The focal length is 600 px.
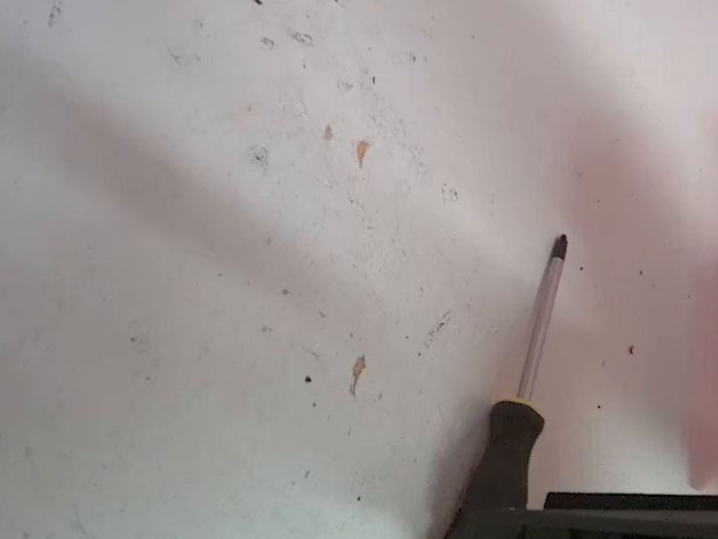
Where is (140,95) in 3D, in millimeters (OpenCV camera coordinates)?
(-52, -39, 153)

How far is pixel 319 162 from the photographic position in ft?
0.59

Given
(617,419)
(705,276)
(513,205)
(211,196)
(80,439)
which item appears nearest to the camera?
(80,439)

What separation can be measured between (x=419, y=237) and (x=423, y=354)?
0.04 meters

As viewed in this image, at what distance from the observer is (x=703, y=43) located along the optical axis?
35.0 centimetres

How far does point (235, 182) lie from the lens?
0.538ft

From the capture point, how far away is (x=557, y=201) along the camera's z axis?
24.5 cm

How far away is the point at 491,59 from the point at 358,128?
0.08 m

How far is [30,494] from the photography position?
0.13m

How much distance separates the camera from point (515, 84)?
0.24 m

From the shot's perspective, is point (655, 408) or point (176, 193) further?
point (655, 408)

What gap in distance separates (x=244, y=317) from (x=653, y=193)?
0.744 ft

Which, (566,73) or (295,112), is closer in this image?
(295,112)

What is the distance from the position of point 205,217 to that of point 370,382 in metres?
0.07

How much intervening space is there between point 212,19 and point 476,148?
0.10 meters

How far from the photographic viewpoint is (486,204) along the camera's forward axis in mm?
219

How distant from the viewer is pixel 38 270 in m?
0.14

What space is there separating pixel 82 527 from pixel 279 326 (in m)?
0.06

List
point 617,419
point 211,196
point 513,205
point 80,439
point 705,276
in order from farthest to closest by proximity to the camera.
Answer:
point 705,276, point 617,419, point 513,205, point 211,196, point 80,439

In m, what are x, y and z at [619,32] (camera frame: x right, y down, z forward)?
(0.131, -0.111, 0.293)

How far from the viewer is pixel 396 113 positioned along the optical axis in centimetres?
20.0

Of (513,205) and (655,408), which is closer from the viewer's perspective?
(513,205)

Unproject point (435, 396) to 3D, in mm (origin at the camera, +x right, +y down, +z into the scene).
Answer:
(26, 39, 194)
